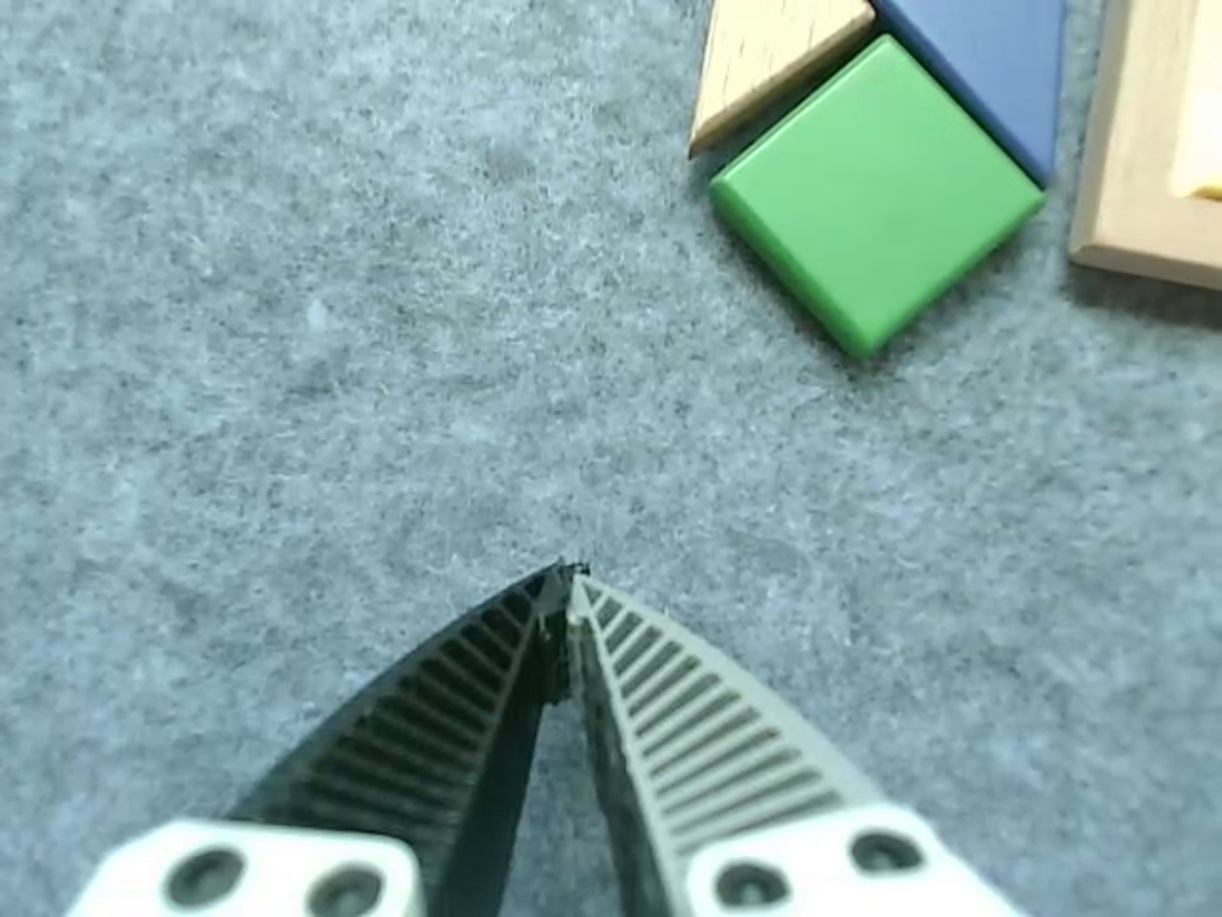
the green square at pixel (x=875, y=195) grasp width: 3.6 centimetres
